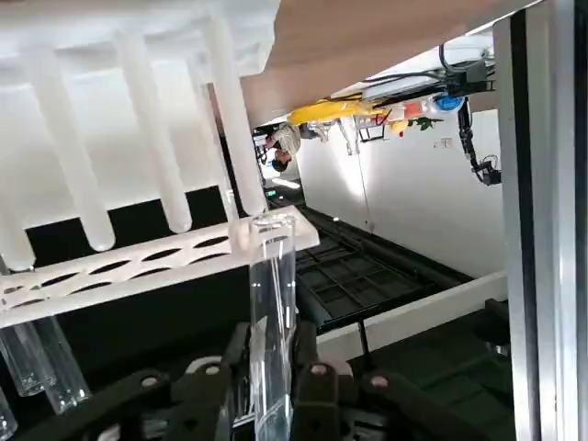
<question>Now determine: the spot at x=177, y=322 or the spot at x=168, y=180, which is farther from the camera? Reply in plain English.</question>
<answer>Of the spot at x=177, y=322 and the spot at x=168, y=180, the more remote from the camera is the spot at x=177, y=322.</answer>
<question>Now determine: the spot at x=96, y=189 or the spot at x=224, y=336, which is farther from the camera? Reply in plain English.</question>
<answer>Of the spot at x=96, y=189 and the spot at x=224, y=336, the more remote from the camera is the spot at x=224, y=336.</answer>
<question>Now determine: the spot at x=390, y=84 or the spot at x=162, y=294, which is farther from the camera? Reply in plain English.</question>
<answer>Of the spot at x=390, y=84 and the spot at x=162, y=294, the more remote from the camera is the spot at x=162, y=294.</answer>
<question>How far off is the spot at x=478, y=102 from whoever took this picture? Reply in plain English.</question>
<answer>The range from the camera to the spot at x=478, y=102 is 83.6cm.</answer>
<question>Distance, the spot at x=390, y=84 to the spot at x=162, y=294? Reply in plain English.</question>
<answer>Taking depth into account, the spot at x=390, y=84 and the spot at x=162, y=294 are 112.4cm apart.</answer>
